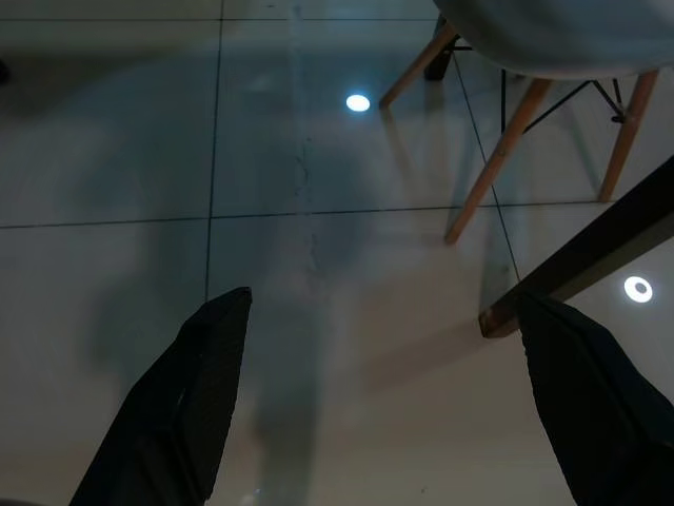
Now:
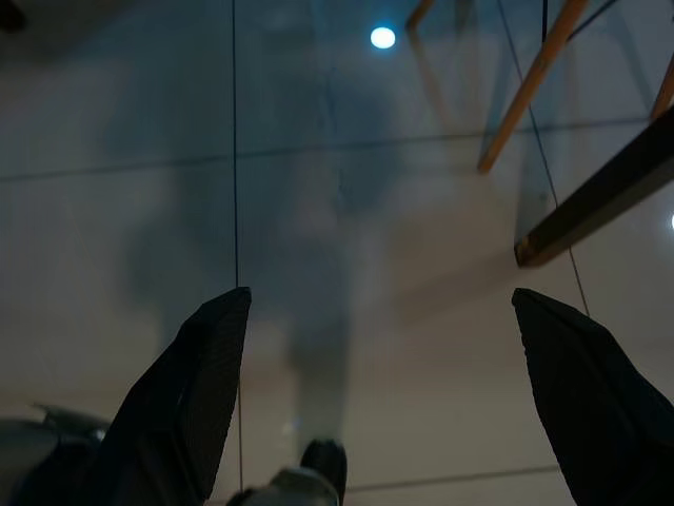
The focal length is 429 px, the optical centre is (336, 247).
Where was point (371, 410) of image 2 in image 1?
[335, 484]
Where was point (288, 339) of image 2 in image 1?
[253, 407]
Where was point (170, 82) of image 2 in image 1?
[150, 142]
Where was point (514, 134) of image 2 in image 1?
[478, 209]
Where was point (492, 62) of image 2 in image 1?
[458, 142]
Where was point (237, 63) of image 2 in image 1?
[218, 128]
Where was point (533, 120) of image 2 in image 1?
[495, 198]
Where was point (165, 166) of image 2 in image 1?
[139, 223]
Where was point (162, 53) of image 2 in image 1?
[145, 114]
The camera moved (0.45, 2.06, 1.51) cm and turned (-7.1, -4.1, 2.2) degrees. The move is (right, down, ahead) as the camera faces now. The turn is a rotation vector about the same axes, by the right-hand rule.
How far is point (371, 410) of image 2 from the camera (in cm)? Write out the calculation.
Match in image 1: (335, 484)
Lens distortion: small
Corrected for the turn = (335, 484) rotated by (7.1, 4.1, -2.2) degrees = (373, 419)
Parallax in y = 419 - 410 = 9 px, too small to triangulate
Estimated depth ~ 65.7 cm
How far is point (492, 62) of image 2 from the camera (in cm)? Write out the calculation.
Match in image 1: (458, 142)
Lens distortion: small
Corrected for the turn = (458, 142) rotated by (7.1, 4.1, -2.2) degrees = (492, 75)
Parallax in y = 75 - 62 = 13 px
Pixels from centre = 75 - 247 = -172 px
Depth = (focal length * move down - pixels from centre * move ahead) / parallax = (429 * 2.06 - (-172) * 1.51) / 13 = (883.74 - (-259.72)) / 13 = 1143.46 / 13 = 88.0 cm
